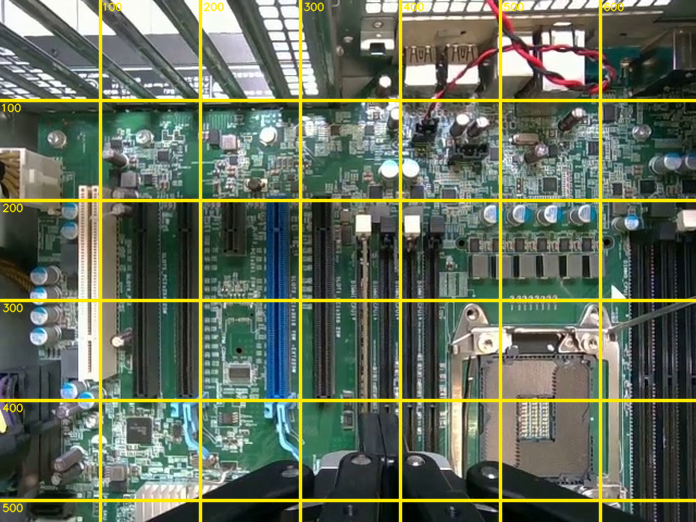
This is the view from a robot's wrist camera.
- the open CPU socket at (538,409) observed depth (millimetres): 194
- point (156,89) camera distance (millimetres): 198
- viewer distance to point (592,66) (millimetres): 186
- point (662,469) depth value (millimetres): 191
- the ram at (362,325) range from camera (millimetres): 196
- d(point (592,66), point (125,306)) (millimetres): 238
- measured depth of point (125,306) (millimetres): 200
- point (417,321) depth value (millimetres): 196
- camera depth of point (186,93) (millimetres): 185
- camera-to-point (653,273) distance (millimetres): 193
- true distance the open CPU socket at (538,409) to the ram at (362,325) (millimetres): 89
